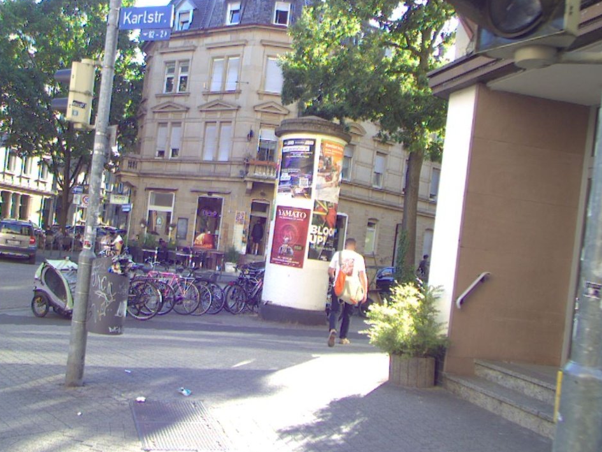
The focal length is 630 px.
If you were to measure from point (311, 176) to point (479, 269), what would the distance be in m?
6.71

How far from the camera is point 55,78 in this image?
571 centimetres

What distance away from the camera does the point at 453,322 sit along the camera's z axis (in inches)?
274

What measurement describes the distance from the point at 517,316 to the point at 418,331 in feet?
3.95

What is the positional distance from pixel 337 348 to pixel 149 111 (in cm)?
2898

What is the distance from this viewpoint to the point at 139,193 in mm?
35926

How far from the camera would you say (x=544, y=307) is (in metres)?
7.25

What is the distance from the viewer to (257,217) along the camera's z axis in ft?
126

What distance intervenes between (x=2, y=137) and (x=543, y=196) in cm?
3830

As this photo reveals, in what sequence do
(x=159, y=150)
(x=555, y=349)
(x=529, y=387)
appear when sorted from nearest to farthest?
(x=529, y=387)
(x=555, y=349)
(x=159, y=150)

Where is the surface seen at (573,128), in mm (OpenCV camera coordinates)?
(2899, -1007, 7385)

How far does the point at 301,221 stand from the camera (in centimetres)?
1332

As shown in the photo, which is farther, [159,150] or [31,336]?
[159,150]

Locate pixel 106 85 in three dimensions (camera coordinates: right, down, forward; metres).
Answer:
(-1.80, -1.25, 5.65)

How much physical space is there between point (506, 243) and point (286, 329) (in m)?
6.08

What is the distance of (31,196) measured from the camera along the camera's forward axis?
171ft

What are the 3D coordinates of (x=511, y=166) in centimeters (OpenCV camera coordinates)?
(221, -61, 716)

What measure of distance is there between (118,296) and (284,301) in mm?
8061

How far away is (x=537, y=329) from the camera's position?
23.8ft

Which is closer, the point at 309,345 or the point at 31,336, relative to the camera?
the point at 31,336

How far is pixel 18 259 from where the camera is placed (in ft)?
75.1

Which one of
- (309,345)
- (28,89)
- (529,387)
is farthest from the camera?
(28,89)

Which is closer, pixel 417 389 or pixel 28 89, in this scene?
pixel 417 389
